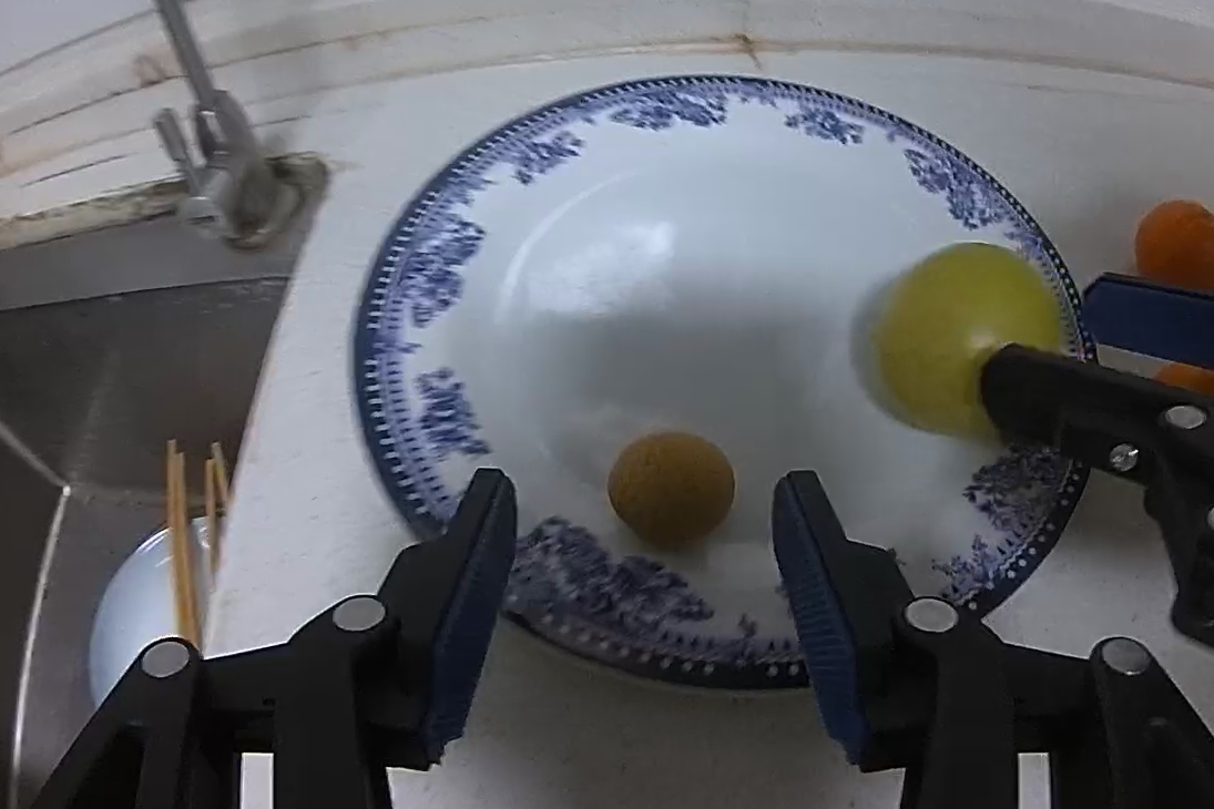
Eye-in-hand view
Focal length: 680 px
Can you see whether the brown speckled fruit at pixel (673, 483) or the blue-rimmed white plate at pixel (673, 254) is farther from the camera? the blue-rimmed white plate
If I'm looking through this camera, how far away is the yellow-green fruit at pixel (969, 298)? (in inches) 5.7 in
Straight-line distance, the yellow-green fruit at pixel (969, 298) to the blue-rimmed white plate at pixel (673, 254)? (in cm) 9.6 cm
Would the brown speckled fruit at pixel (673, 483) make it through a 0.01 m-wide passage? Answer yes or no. no
